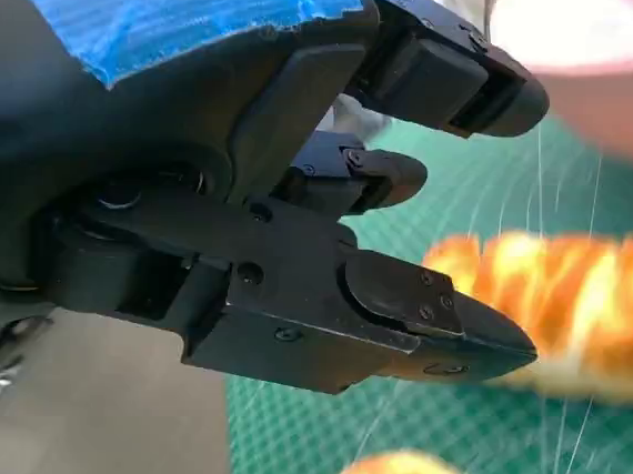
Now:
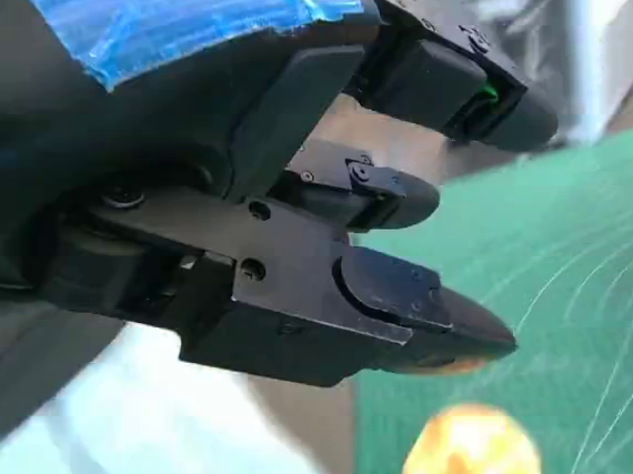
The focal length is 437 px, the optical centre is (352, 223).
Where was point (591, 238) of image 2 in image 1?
[481, 156]
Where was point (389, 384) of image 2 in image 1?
[290, 428]
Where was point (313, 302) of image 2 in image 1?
on the gripper
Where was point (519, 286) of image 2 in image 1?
[419, 240]
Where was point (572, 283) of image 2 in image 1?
[477, 209]
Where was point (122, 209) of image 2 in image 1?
on the gripper
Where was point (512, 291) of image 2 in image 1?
[413, 248]
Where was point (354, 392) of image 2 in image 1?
[248, 459]
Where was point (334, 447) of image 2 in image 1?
out of view
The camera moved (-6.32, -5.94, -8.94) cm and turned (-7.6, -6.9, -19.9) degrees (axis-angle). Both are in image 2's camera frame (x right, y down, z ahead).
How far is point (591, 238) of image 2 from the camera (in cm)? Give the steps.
Same point in image 1: (481, 156)
Lens distortion: small
With the camera's turn undone = (481, 156) rotated by (7.6, 6.9, 19.9) degrees = (570, 153)
Disparity in y = 153 − 238 = -85 px
Pixels from centre = 153 − 223 = -70 px
Depth = (focal length × move down − pixels from centre × move ahead) / disparity = (437 × (-5.94) − (-70) × (-8.94)) / (-85) = (-2595.78 − 625.8) / (-85) = -3221.58 / (-85) = 37.9 cm
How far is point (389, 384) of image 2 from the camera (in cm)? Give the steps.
Same point in image 1: (290, 428)
Lens distortion: small
With the camera's turn undone = (290, 428) rotated by (7.6, 6.9, 19.9) degrees = (292, 337)
Disparity in x = 292 − 389 = -97 px
Pixels from centre = 292 − 352 = -60 px
Depth = (focal length × move right − pixels from centre × move ahead) / disparity = (437 × (-6.32) − (-60) × (-8.94)) / (-97) = (-2761.84 − 536.4) / (-97) = -3298.24 / (-97) = 34.0 cm
